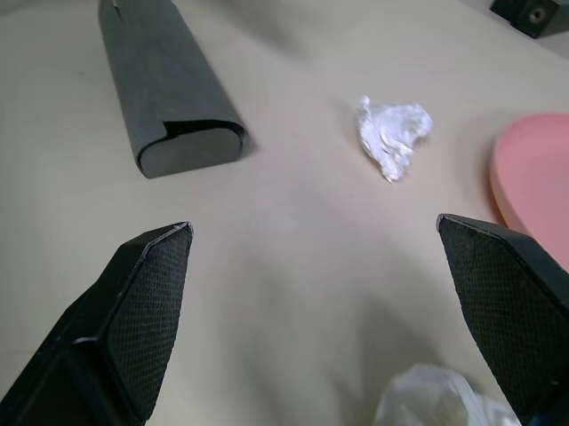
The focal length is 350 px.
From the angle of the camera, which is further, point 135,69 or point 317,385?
point 135,69

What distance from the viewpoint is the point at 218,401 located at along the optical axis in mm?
140

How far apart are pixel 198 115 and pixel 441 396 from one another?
0.172m

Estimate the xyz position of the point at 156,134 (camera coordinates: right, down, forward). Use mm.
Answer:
(-66, -42, 184)

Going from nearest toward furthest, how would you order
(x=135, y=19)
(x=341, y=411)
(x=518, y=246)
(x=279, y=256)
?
1. (x=518, y=246)
2. (x=341, y=411)
3. (x=279, y=256)
4. (x=135, y=19)

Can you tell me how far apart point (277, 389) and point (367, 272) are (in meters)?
0.075

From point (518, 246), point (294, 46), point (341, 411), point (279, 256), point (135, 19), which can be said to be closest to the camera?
point (518, 246)

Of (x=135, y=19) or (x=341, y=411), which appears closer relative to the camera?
(x=341, y=411)

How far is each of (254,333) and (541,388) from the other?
11.6 centimetres

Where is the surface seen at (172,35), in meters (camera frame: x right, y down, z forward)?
(-0.074, -0.118, 0.231)

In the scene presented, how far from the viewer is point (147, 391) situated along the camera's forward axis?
0.068 metres

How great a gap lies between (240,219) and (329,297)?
0.209 ft

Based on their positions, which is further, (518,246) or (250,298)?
(250,298)

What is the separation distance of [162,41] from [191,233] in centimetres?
17.5

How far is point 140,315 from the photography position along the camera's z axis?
6.7cm

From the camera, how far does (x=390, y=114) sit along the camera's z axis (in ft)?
0.778

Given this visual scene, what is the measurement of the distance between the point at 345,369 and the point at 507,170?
185mm

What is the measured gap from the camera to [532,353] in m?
0.064

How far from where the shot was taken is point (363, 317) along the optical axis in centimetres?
17.1

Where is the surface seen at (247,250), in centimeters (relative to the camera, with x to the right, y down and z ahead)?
(-1.8, 1.9, 18.4)

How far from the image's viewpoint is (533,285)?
0.208 feet

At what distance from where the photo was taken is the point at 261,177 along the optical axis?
217 mm

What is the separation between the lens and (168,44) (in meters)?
0.222
